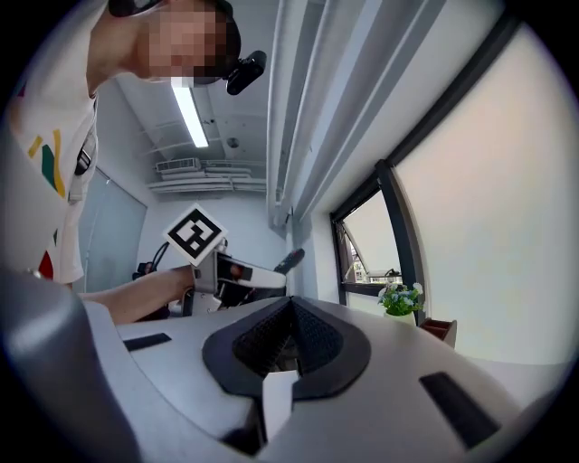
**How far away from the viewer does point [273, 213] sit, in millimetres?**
2106 millimetres

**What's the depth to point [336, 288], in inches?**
55.1 inches

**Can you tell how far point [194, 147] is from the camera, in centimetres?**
212.8 centimetres

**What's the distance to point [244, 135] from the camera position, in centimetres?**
203.3 centimetres

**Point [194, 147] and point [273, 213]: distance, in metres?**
2.122 metres

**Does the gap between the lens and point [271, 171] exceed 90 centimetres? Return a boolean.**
True

